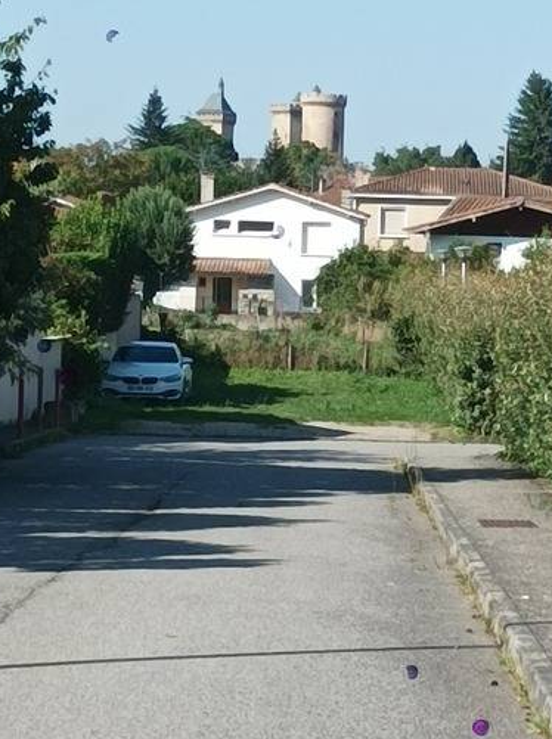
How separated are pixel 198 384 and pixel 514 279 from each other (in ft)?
79.4

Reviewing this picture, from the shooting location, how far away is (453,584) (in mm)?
13944

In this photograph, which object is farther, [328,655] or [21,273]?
[21,273]

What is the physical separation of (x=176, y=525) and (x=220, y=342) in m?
35.9

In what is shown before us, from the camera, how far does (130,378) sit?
41.1 m

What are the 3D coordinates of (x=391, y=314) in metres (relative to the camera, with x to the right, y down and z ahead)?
(3.73, -1.76, 55.02)

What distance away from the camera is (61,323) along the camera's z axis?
40.0 metres

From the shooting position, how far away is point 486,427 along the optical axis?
104 feet

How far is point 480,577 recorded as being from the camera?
13.0 meters

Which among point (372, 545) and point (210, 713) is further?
point (372, 545)

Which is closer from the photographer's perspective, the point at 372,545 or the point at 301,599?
the point at 301,599

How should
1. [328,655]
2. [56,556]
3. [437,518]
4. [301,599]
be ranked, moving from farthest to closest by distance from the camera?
[437,518] > [56,556] > [301,599] > [328,655]

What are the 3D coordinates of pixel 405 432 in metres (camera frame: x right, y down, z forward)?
(2.67, 1.31, 35.40)

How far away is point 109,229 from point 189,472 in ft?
87.5

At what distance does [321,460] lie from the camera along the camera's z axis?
28376 mm

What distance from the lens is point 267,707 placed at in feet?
28.4

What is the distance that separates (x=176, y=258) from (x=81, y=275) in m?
31.7

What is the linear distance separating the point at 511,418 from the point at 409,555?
8192mm

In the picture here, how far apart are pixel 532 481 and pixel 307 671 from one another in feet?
45.6

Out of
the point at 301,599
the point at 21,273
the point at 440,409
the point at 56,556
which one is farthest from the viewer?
the point at 440,409

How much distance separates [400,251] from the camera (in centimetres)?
6397

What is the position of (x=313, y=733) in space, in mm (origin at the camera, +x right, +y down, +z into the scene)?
(178, 1719, 8071)

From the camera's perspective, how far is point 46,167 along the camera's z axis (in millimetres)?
23667
